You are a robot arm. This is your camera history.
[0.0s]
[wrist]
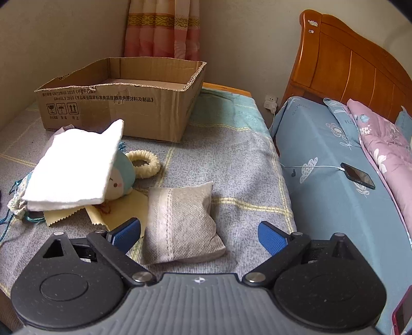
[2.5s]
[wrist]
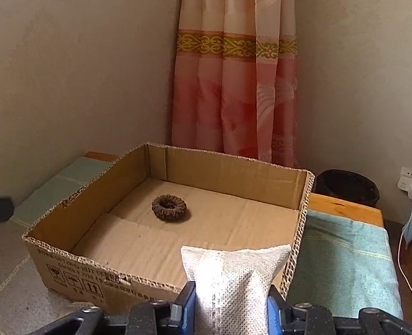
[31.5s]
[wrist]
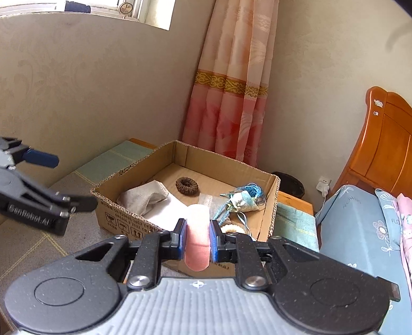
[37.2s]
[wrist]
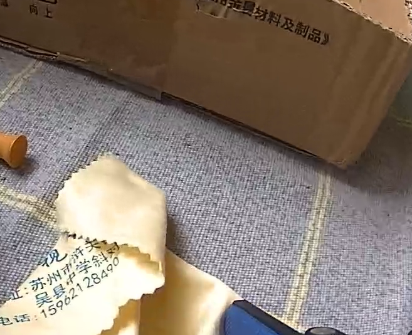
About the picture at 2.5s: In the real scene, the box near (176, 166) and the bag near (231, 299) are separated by 346 mm, point to point.
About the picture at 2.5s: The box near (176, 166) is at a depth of 457 mm.
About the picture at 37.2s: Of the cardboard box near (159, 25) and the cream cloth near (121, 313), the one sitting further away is the cardboard box.
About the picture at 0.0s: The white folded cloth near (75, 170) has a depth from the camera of 144 mm.
